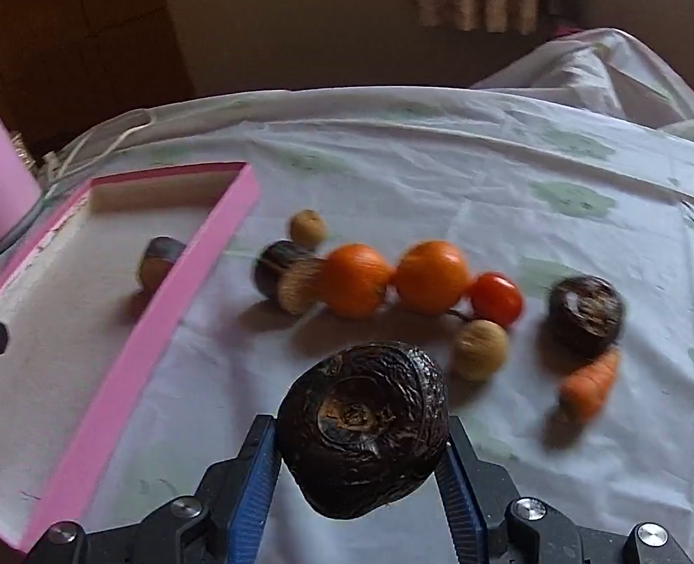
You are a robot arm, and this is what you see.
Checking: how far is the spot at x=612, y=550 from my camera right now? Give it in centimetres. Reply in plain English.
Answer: From the lens, the spot at x=612, y=550 is about 5.9 centimetres away.
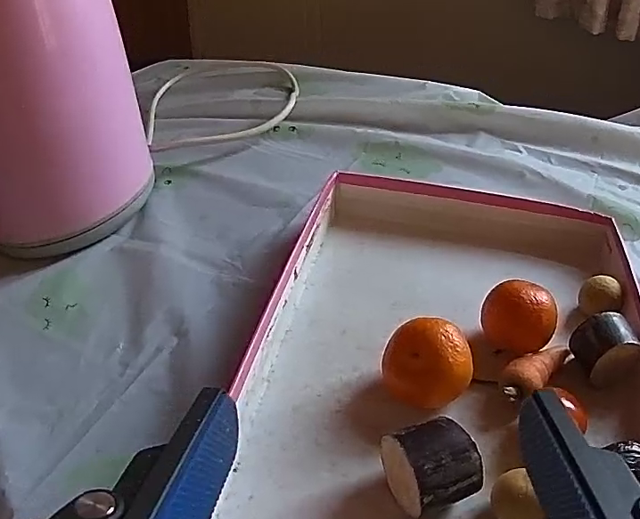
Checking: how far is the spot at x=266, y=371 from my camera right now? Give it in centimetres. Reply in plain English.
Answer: From the lens, the spot at x=266, y=371 is about 25.6 centimetres away.
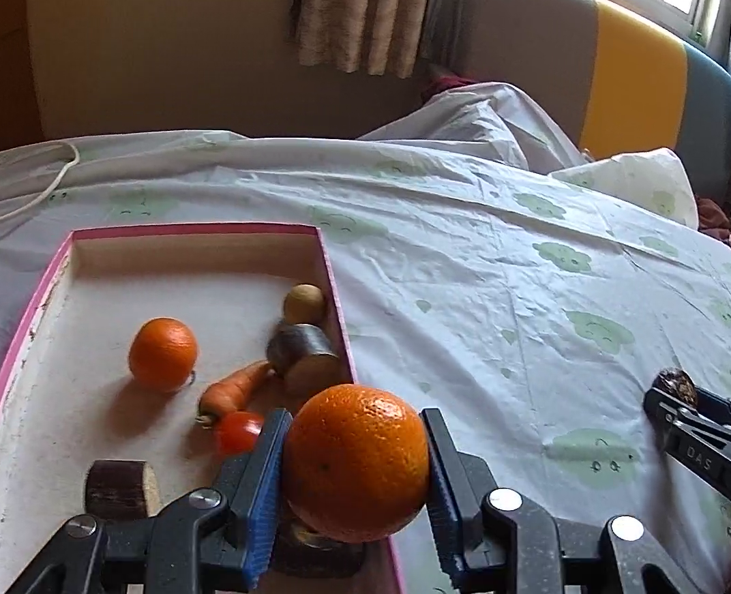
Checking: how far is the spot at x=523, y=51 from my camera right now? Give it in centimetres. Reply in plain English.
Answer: From the lens, the spot at x=523, y=51 is about 88.9 centimetres away.
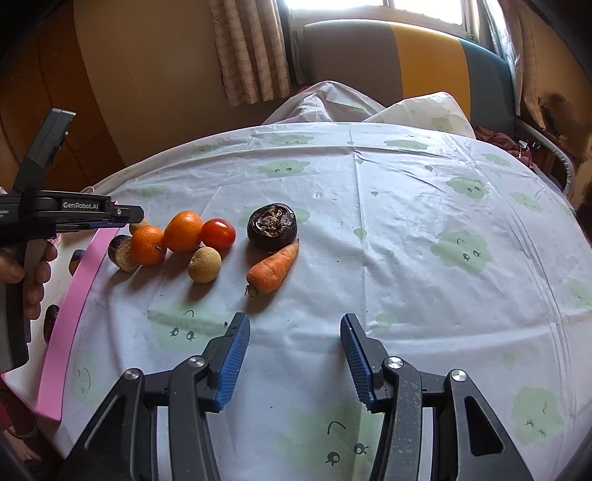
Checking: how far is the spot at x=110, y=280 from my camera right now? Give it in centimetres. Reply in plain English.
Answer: From the lens, the spot at x=110, y=280 is about 18.7 centimetres away.
